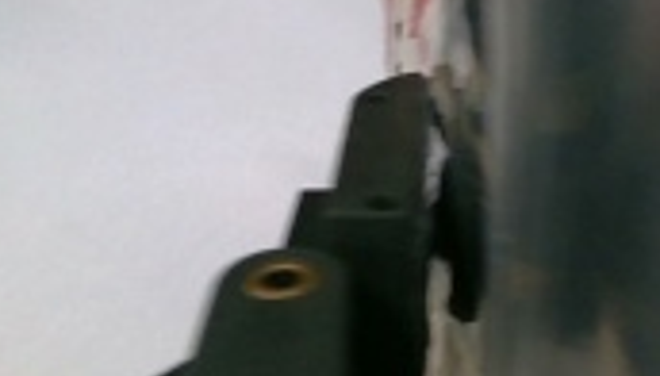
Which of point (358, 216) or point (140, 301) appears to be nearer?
point (358, 216)

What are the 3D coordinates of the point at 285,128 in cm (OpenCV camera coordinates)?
(-1.8, -2.6, 36.9)

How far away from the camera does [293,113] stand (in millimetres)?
374

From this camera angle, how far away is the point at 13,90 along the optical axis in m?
0.43

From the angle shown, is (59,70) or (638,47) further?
(59,70)

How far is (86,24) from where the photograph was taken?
463 millimetres

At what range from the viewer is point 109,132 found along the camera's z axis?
0.39 meters

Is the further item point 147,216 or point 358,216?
point 147,216

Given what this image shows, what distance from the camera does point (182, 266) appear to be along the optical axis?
32.6 cm

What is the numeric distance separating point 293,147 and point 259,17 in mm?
107

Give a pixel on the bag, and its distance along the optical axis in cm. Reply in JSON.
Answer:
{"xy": [627, 9], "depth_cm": 6.3}

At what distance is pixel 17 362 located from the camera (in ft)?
1.03

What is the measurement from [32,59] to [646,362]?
0.42m

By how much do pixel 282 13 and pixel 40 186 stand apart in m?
0.14

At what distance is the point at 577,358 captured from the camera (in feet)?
0.25

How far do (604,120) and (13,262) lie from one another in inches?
12.43

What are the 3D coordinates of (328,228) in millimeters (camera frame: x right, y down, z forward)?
(0, 4, 83)

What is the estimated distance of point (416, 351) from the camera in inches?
3.19
